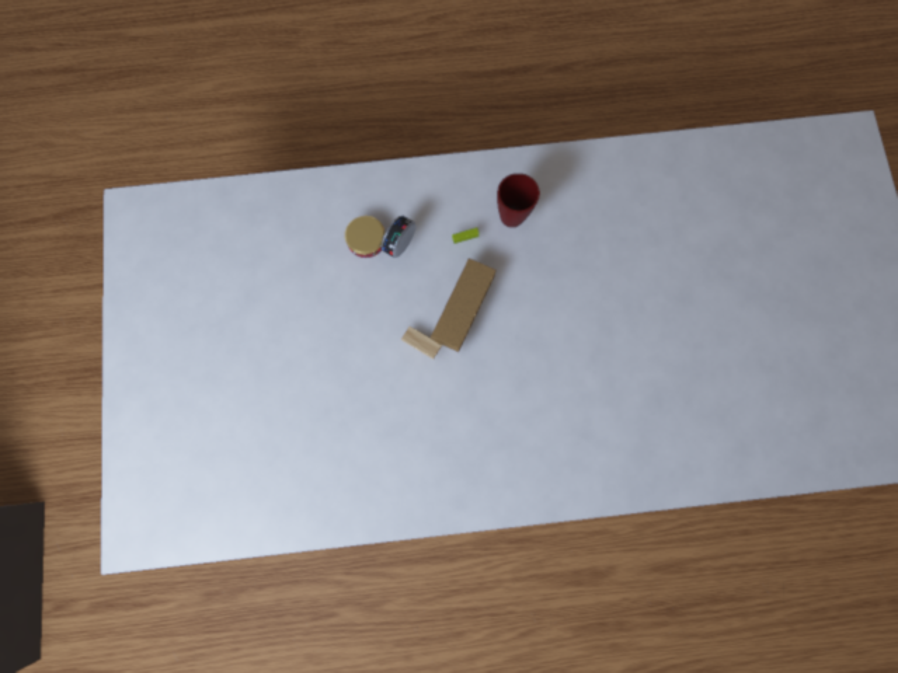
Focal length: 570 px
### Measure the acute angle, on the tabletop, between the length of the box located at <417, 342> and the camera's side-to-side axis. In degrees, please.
31°

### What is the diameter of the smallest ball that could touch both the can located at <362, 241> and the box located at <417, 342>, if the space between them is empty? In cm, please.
17.1 centimetres

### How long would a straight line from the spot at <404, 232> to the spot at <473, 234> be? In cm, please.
15.2 centimetres

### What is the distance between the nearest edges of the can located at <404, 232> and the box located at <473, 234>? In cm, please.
7.6 centimetres

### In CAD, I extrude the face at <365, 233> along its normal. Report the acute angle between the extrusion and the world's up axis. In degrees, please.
0°

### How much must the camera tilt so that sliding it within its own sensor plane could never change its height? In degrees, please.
11°

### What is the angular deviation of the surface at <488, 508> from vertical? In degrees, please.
90°

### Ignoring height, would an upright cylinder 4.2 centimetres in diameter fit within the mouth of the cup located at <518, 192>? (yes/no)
yes

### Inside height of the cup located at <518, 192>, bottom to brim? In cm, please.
11.3 centimetres

